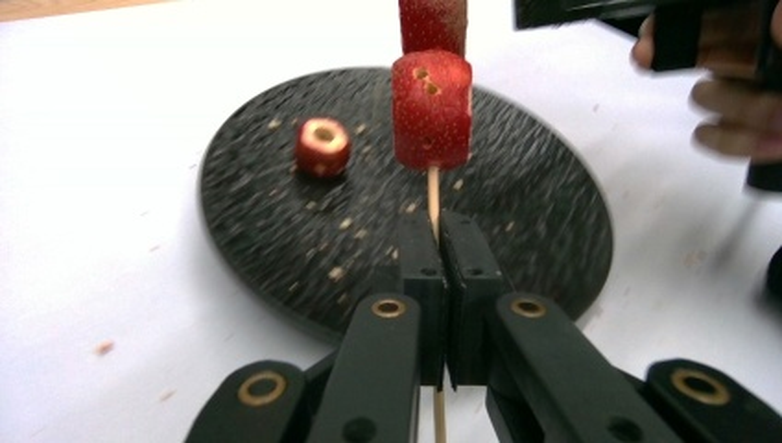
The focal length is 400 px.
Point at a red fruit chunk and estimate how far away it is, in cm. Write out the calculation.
Location: (430, 72)
Edges: (431, 50), (431, 165)
Size in pixels = 165 - 50 = 115 px
Actual size ≈ 2.4 cm
Distance from the camera = focal length × actual size / size in pixels = 400 × 2.4 / 115 = 8.3 cm
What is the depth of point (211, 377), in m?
0.148
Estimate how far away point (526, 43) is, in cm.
40.1
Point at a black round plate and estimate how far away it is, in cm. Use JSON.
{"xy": [303, 229], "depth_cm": 18.5}
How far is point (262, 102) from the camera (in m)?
0.232
